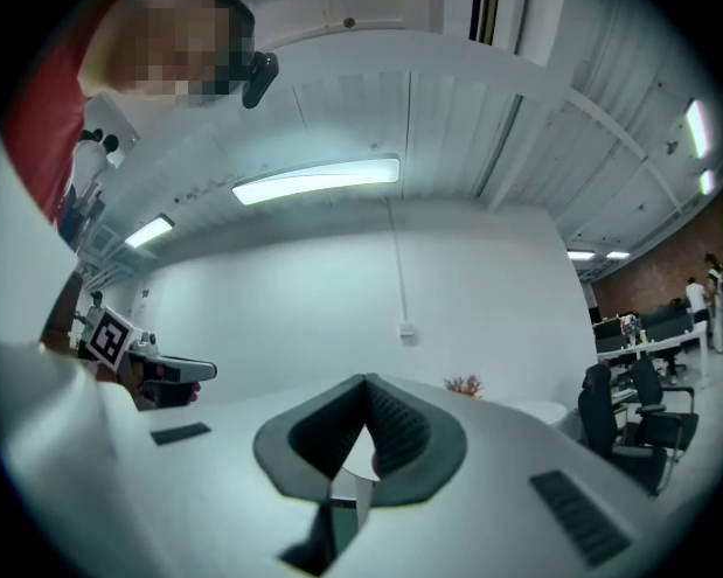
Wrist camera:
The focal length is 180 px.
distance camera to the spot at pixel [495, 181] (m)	1.3
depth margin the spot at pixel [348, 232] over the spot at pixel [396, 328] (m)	0.3
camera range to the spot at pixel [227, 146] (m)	1.0
